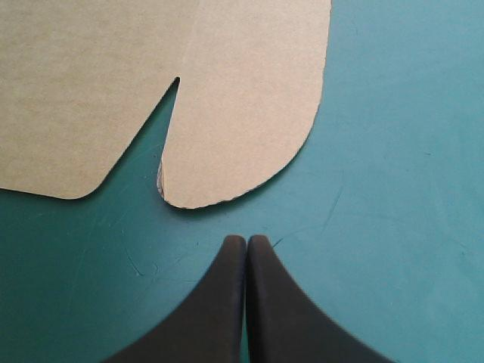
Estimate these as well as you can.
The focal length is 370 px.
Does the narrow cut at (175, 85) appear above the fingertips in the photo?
yep
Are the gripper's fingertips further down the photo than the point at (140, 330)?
nope
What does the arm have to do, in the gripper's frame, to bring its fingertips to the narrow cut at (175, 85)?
left 4.7 cm, up 3.3 cm, forward 15.8 cm
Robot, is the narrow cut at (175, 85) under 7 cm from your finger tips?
nope
